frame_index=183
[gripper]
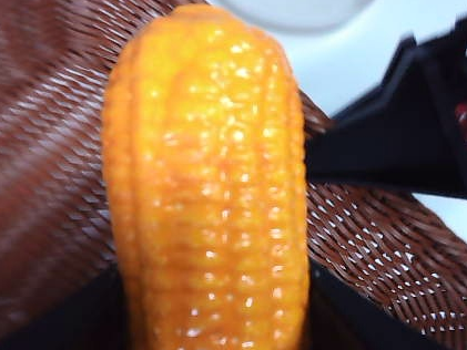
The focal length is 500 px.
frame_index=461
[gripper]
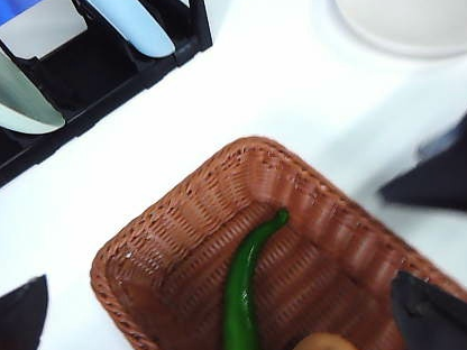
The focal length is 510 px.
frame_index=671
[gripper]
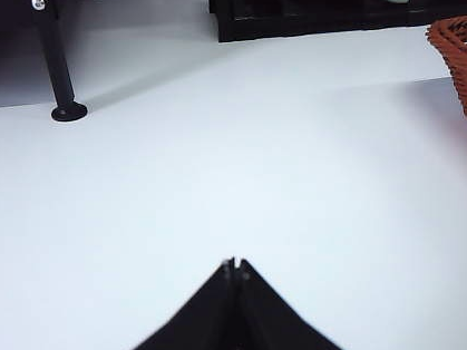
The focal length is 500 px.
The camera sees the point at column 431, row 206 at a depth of 31.4 cm.
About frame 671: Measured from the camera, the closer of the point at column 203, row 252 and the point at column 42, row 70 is the point at column 203, row 252.
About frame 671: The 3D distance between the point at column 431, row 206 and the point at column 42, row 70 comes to 38.0 cm.
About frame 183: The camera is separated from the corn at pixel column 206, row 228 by 10.1 cm.
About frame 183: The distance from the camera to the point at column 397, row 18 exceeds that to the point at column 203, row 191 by 45.4 cm.
